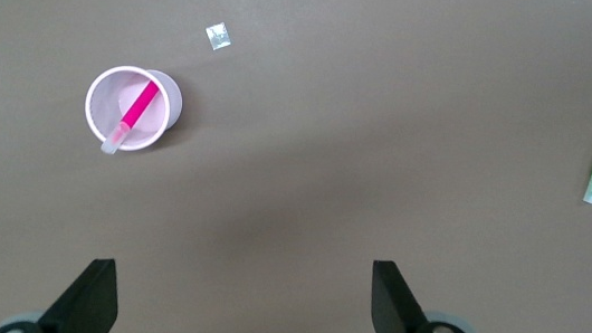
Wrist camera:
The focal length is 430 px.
gripper lateral delta to the cup seen at (112, 93):
7 inches left.
fingertip centering move for the pink marker seen at (117, 135):
6 inches left; 0 inches up.
gripper advance needed to reach the cup seen at (112, 93):
14 inches.
